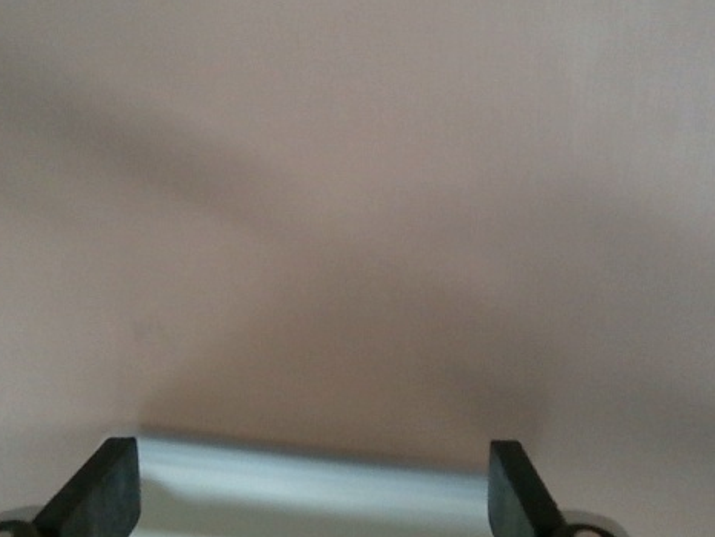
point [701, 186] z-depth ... 330 millimeters
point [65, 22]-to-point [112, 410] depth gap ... 94 millimeters
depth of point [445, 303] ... 358 millimeters
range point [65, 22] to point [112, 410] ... 237 millimeters
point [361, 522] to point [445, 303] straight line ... 155 millimeters
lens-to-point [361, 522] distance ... 388 millimeters
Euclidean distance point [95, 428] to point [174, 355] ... 82 millimeters
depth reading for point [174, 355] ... 371 millimeters
